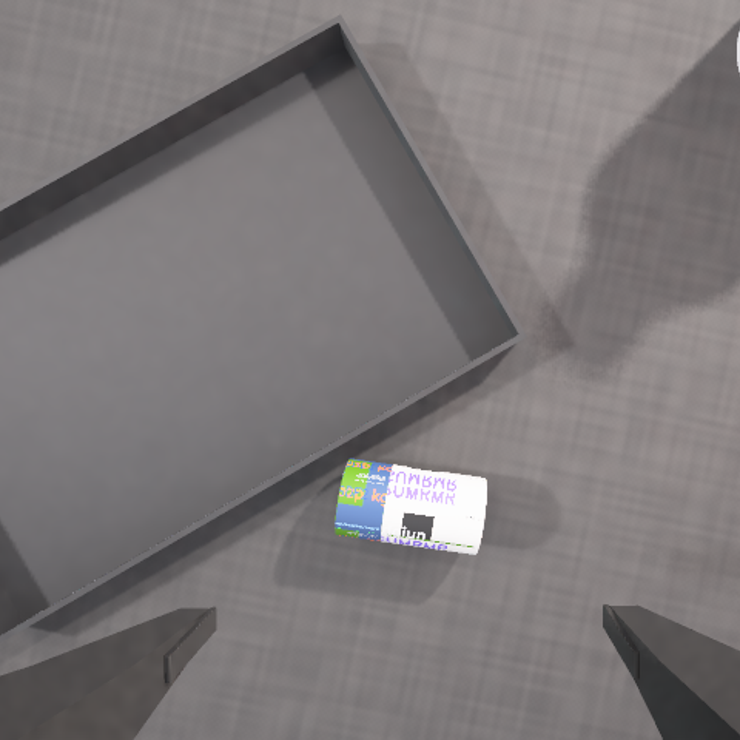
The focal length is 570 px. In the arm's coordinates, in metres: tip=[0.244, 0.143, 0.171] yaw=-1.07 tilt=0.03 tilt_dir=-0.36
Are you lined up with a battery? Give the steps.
Battery: at (410, 506)
Going straight down, the gripper lands at: (421, 514)
Error right in the picture ≈ -0.005 m
Error up in the picture ≈ 0.004 m
Picture right, in the arm's axes = (cos(yaw), sin(yaw)) = (cos(-1.07), sin(-1.07)) = (0.480, -0.877)
Picture up, in the arm's axes = (-sin(yaw), cos(yaw)) = (0.877, 0.480)
Move = error right × picture right + error up × picture up = -0.005 × (0.480, -0.877) + 0.004 × (0.877, 0.480) = (0.001, 0.006) m
Goal = tip + move = (0.244, 0.143) + (0.001, 0.006) = (0.245, 0.149) m
Distance to move = √(0.001² + 0.006²) = 0.006 m
Lined up (within 0.02 m)? 0.006 < 0.02, so yes
